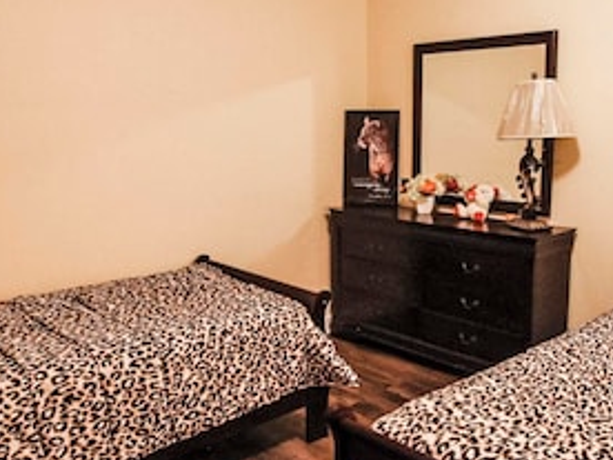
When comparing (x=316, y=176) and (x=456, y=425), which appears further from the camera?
(x=316, y=176)

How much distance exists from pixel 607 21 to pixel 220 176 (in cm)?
221

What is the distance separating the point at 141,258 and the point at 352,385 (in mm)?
1362

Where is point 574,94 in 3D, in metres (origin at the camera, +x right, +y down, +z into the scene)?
(1.40, -0.70, 3.29)

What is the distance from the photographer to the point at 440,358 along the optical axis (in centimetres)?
358

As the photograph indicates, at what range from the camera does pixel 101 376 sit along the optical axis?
232 centimetres

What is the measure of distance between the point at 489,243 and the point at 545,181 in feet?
1.71

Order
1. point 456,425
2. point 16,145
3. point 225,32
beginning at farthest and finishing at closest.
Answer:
1. point 225,32
2. point 16,145
3. point 456,425

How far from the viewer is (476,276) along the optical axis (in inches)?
131

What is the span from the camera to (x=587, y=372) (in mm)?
2073

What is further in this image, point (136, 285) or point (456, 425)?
point (136, 285)

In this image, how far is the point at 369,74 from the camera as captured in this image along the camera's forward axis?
4444 mm

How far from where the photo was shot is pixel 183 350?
2.52 meters

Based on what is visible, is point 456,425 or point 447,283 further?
point 447,283

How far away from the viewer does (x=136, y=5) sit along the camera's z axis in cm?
336

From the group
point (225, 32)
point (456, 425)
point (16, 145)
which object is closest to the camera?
point (456, 425)

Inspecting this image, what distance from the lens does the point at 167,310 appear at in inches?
113

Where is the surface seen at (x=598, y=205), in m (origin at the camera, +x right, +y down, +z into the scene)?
(1.52, -0.13, 3.26)

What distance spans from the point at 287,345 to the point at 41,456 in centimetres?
100

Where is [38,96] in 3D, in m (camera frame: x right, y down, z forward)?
(-1.21, -0.61, 3.13)

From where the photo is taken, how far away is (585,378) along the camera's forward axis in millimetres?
2021

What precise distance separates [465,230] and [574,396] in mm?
1532

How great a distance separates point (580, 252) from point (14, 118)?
284 cm
